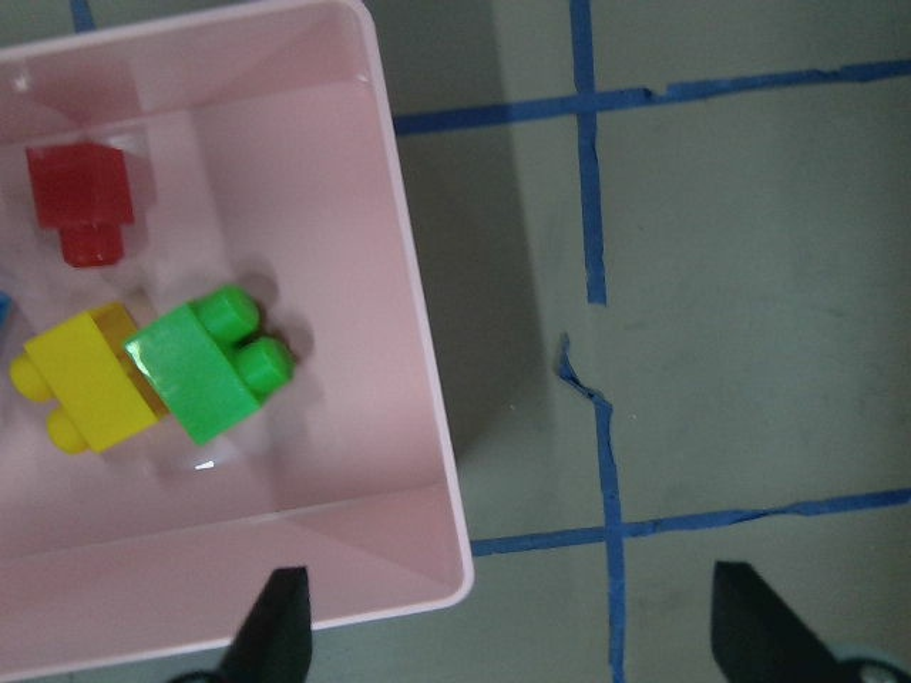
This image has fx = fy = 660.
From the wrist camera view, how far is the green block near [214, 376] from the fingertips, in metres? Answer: Approximately 0.210 m.
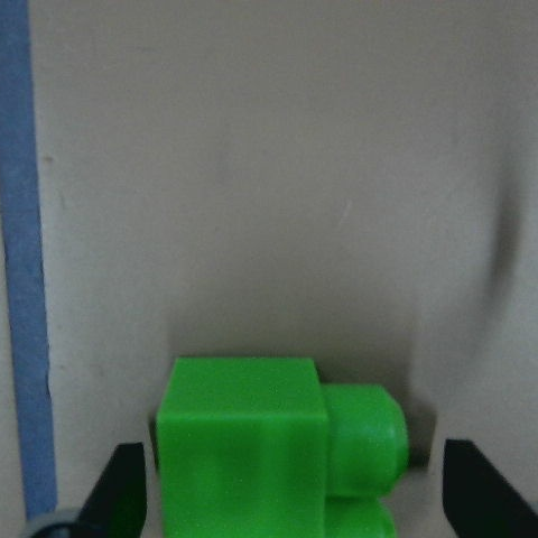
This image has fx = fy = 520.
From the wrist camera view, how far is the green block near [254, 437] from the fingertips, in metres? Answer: Approximately 0.052 m.
